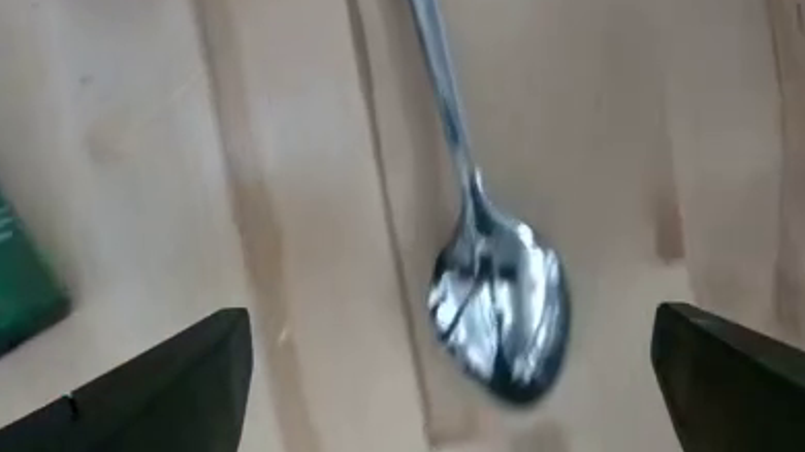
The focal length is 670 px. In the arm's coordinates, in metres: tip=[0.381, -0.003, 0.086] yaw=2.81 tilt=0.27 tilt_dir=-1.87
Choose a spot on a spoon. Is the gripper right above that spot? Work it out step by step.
Spoon: at (475, 254)
Spot straight below the gripper: (444, 266)
Error right in the image ≈ 0.009 m
Error up in the image ≈ 0.004 m
Image right, in the arm's axes = (cos(yaw), sin(yaw)) = (cos(2.81), sin(2.81)) = (-0.946, 0.326)
Image up, in the arm's axes = (-sin(yaw), cos(yaw)) = (-0.326, -0.946)
Move = error right × image right + error up × image up = 0.009 × (-0.946, 0.326) + 0.004 × (-0.326, -0.946) = (-0.010, -0.001) m
Goal = tip + move = (0.381, -0.003) + (-0.010, -0.001) = (0.371, -0.004) m
Distance to move = √((-0.010)² + (-0.001)²) = 0.010 m
Lined up (within 0.02 m)? 0.010 < 0.02, so yes
